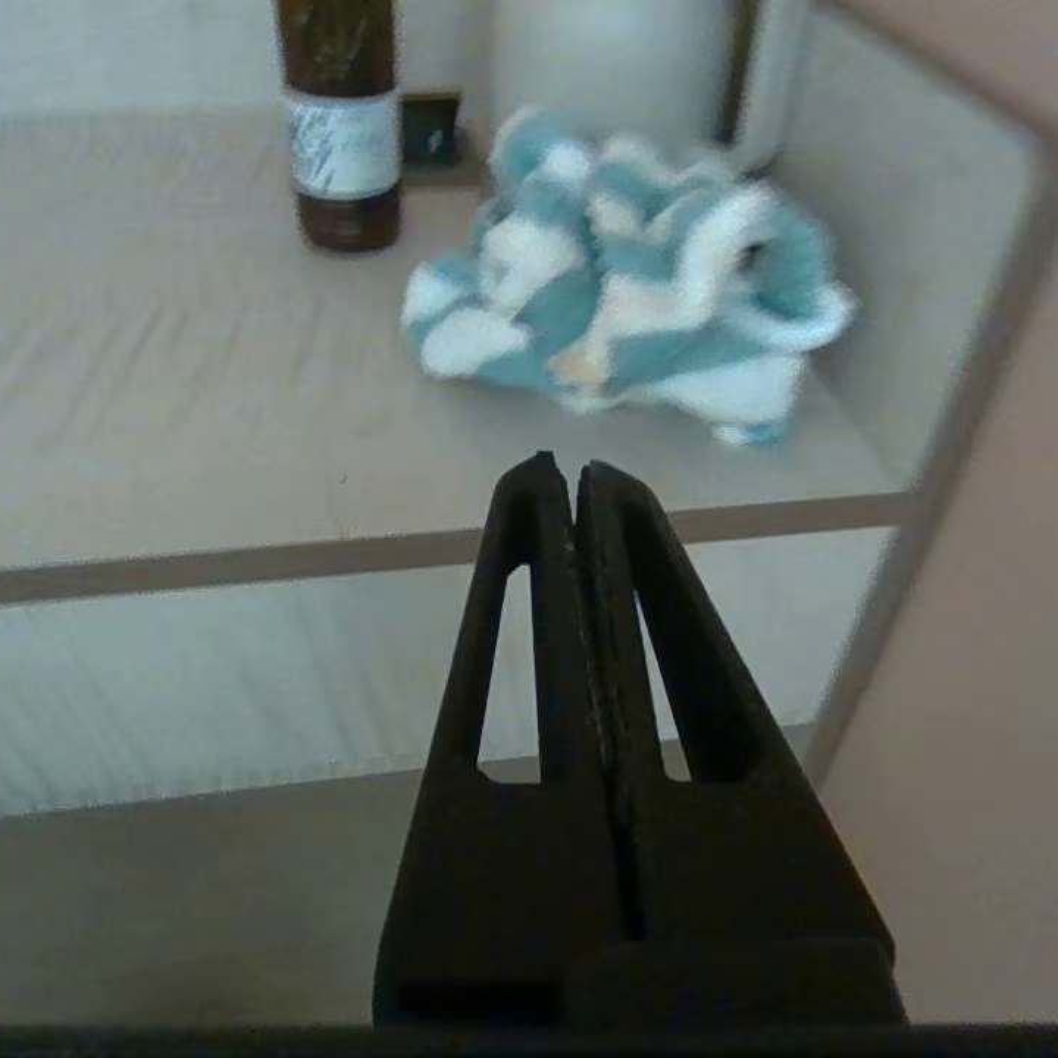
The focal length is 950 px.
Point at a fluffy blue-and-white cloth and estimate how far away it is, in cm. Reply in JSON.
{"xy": [641, 288], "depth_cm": 38.0}
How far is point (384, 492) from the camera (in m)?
0.42
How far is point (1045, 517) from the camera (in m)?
0.37
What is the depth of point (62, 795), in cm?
47.5
